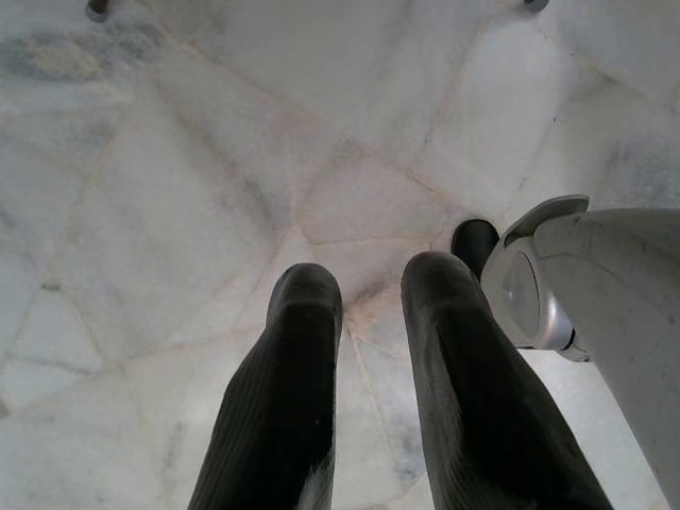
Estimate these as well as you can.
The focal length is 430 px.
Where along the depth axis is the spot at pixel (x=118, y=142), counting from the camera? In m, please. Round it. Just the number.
0.64

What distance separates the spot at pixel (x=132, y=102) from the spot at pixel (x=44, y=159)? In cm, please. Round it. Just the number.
16

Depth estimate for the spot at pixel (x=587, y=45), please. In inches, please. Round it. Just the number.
23

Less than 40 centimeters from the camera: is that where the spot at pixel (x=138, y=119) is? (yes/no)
No

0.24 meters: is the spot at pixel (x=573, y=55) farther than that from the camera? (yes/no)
Yes

